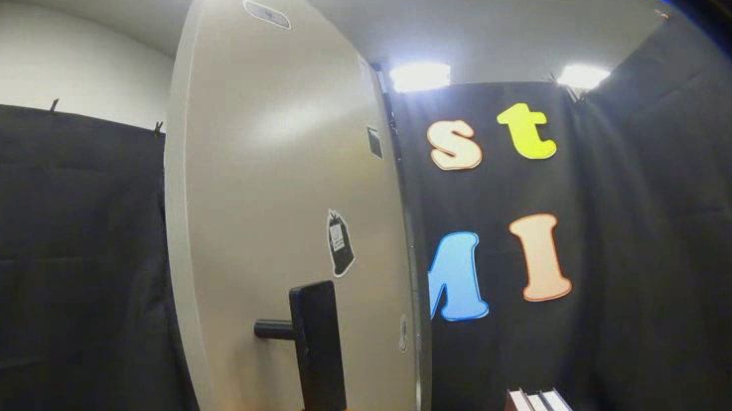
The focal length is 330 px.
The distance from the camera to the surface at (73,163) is 37 inches.
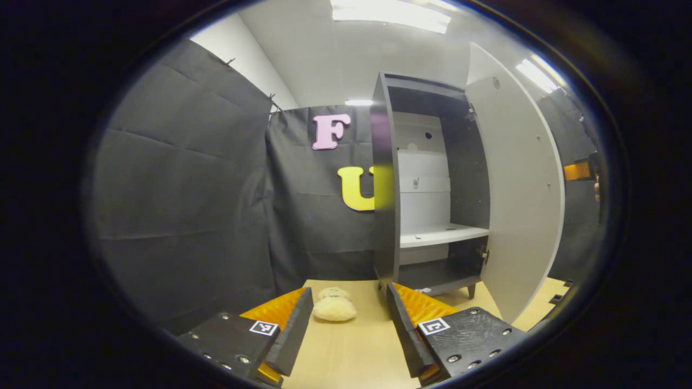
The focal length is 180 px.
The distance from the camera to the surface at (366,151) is 45 inches.
